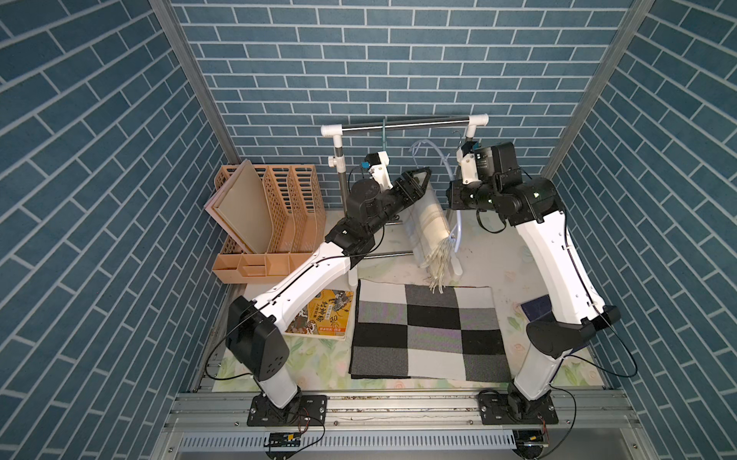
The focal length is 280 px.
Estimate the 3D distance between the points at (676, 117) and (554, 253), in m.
0.522
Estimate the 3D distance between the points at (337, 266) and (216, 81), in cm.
74.9
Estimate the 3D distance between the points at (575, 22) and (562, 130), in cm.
33.5
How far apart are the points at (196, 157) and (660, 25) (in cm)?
127.9
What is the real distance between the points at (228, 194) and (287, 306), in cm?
56.1
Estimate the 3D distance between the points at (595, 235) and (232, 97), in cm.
122.0
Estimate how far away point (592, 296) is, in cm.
45.0
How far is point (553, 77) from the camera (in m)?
0.855
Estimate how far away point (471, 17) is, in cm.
73.6
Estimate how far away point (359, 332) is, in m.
0.885
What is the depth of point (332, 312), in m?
0.922
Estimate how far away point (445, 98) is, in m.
0.898
